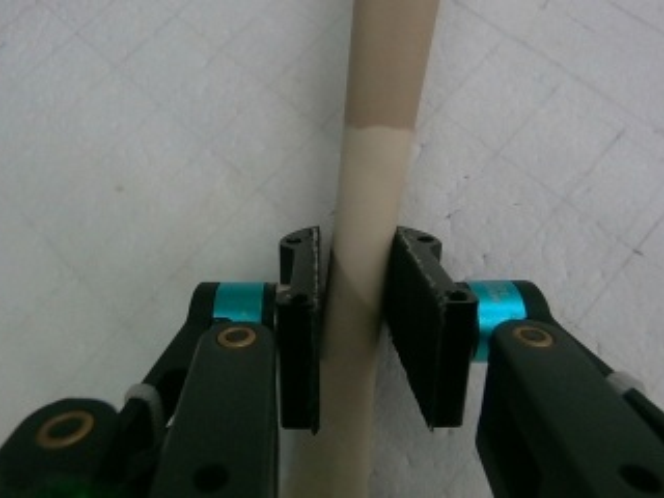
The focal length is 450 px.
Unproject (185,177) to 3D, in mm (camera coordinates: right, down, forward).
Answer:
(-39, -19, 119)

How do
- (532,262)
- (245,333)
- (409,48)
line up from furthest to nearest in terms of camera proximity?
(532,262) → (409,48) → (245,333)

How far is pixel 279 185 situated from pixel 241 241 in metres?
0.02

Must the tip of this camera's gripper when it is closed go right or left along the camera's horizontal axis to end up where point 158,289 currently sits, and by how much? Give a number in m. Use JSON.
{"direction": "left", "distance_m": 0.047}

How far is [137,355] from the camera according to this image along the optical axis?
108 millimetres

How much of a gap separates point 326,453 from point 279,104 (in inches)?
3.48

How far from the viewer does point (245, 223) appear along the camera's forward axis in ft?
0.38

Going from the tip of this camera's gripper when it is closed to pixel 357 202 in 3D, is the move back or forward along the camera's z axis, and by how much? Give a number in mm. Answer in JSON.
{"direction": "back", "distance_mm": 22}

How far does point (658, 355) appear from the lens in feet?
0.34

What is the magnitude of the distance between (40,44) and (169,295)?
0.298 ft

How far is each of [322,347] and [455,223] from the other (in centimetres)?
4.9

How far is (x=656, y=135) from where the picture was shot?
118 millimetres

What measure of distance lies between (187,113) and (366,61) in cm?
5.8

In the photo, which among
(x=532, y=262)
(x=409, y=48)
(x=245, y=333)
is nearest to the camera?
(x=245, y=333)

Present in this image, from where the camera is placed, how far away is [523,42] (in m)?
0.13

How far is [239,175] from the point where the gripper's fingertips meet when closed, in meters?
0.04

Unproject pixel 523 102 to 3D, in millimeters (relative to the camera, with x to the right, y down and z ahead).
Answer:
(50, -39, 121)

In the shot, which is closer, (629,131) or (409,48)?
(409,48)

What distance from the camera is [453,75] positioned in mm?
124

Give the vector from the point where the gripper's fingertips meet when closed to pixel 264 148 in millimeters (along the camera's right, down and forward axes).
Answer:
(-21, -33, 8)

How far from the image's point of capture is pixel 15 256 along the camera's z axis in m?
0.12

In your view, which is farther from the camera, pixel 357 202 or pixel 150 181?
pixel 150 181

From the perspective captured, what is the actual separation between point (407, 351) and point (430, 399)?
0.01 m

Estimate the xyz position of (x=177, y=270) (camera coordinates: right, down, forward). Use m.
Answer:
(-0.039, 0.006, 0.113)

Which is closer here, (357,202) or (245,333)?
(245,333)

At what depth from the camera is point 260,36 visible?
130mm

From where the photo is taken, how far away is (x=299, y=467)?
0.09 m
